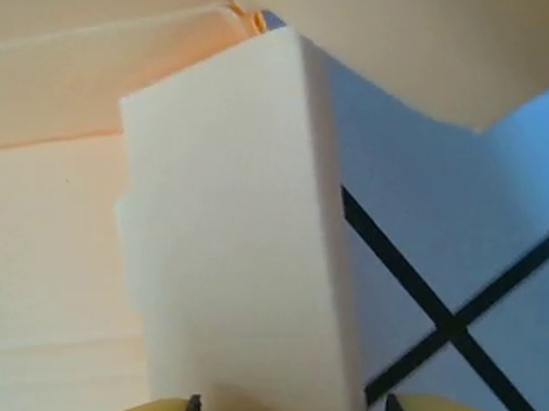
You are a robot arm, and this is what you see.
The spot at 192,408 sits 9 cm from the camera.
The image puts the spot at 438,352 at a depth of 13 cm.
Along the camera's viewing axis, the spot at 507,315 is 13 cm out.
Along the camera's viewing axis, the spot at 543,114 is 13 cm out.
